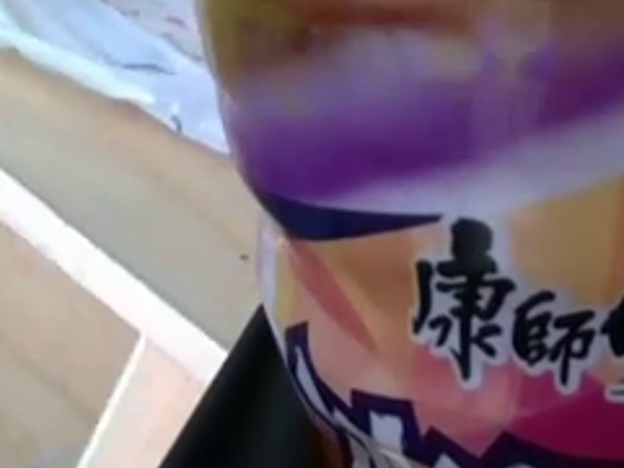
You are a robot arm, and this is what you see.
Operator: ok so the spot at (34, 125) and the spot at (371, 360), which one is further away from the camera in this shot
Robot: spot at (34, 125)
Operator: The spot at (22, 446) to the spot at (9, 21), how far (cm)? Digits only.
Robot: 99.7
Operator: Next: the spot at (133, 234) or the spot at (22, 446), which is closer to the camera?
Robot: spot at (133, 234)
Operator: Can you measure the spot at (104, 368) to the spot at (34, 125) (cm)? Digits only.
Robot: 82.5
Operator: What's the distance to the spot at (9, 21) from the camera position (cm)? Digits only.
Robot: 41.3
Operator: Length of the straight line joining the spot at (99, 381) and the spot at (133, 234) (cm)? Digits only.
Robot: 86.8
